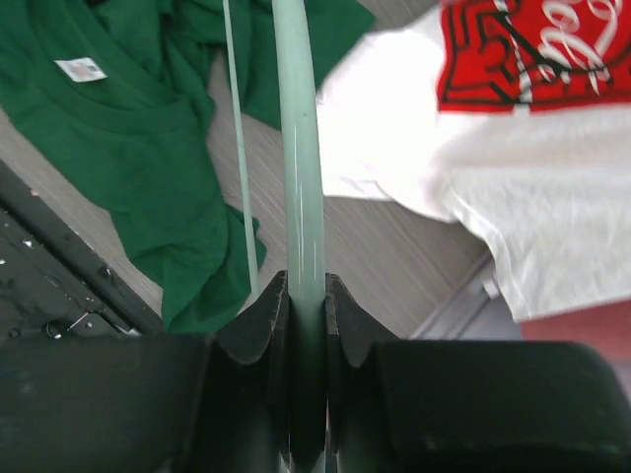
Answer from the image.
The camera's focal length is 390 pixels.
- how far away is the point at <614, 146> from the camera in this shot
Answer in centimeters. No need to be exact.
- 31 cm
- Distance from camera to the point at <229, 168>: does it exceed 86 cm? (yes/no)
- no
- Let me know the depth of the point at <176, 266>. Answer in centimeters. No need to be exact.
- 40 cm
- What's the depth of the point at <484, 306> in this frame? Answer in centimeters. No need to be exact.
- 57 cm
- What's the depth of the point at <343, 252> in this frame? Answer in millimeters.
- 493 mm
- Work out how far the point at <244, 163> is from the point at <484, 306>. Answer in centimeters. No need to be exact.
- 40 cm
